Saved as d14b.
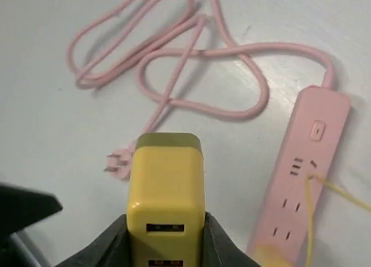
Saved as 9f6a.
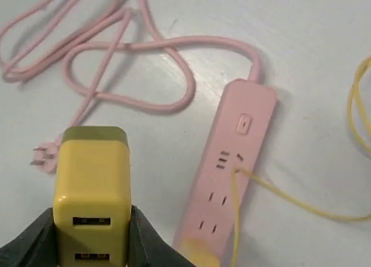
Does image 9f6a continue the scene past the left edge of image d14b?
No
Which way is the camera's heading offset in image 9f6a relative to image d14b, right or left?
Right
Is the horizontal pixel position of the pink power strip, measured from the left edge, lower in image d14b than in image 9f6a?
No
